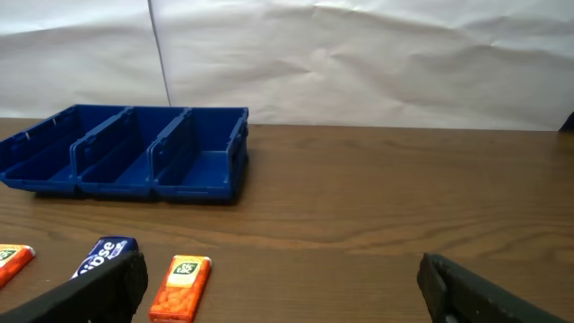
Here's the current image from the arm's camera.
If the next step is backing off from the blue pack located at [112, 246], which way, right or left in the camera image, should the gripper head? right
Which of the gripper's sides, left or right, faces away from the blue pack from the wrist camera's view? right
